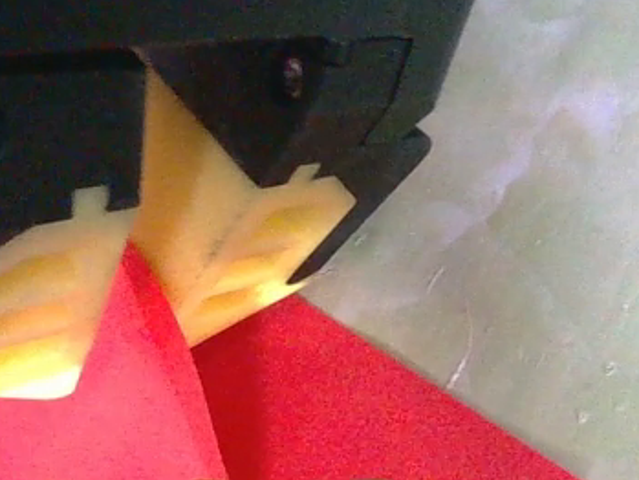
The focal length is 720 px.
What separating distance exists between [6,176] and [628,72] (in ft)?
0.336

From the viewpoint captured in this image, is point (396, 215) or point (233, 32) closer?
point (233, 32)

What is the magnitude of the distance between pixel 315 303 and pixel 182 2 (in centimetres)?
8.6

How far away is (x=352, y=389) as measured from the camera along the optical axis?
12.6 centimetres

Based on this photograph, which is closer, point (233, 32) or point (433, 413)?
point (233, 32)

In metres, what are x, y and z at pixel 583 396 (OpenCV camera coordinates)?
(0.040, 0.024, 0.110)

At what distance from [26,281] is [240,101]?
0.031 m

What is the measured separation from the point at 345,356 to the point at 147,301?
0.120 feet

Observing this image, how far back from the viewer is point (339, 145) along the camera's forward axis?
8.3 centimetres

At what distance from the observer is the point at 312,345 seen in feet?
0.433

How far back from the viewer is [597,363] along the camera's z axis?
111 mm

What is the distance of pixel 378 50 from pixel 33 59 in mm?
33

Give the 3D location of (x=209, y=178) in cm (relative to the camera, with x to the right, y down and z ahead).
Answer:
(-1.4, -0.8, 9.2)

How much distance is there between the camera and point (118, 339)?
14.0cm

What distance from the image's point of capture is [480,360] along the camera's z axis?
119 mm

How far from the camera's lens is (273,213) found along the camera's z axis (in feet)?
0.300

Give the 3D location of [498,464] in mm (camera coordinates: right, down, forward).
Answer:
(27, 35, 112)

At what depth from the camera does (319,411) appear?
0.128 metres

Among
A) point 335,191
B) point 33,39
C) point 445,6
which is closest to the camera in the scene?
point 33,39

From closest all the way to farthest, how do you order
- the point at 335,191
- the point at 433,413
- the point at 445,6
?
1. the point at 445,6
2. the point at 335,191
3. the point at 433,413

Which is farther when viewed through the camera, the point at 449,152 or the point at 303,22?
the point at 449,152

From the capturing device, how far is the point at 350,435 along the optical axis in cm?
12.4
